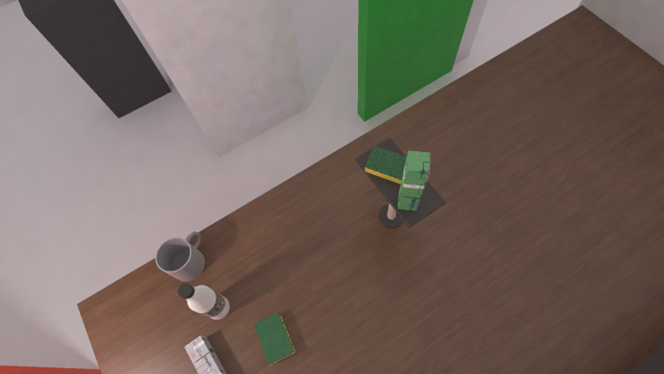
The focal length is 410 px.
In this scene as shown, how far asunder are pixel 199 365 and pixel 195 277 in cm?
22.9

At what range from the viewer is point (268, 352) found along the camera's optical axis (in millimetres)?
995

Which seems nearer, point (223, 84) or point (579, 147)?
point (579, 147)

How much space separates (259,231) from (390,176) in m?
0.437

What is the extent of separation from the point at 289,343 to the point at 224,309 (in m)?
0.187

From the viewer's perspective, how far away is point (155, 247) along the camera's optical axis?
179.4 centimetres

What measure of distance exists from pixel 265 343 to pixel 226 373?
120 mm

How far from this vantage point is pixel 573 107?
1275 millimetres

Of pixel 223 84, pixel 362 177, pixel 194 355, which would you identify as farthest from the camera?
pixel 223 84

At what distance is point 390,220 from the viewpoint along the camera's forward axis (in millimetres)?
1141

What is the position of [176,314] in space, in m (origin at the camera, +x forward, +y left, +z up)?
(1.071, 0.410, -0.334)

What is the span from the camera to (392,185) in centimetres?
93.4

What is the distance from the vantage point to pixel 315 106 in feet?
6.790

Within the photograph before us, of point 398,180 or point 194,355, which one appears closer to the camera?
point 398,180

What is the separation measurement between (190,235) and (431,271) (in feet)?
2.111

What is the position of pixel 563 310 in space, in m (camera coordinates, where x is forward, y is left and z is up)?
(1.023, -0.581, -0.309)

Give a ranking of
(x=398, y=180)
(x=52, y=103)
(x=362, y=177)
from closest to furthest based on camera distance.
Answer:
1. (x=398, y=180)
2. (x=362, y=177)
3. (x=52, y=103)

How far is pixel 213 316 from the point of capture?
1012mm

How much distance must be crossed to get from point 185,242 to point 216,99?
0.782 m

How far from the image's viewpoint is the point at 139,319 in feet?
3.511

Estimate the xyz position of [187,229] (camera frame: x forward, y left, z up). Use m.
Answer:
(1.822, 0.644, -0.190)

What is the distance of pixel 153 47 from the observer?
4.325 feet
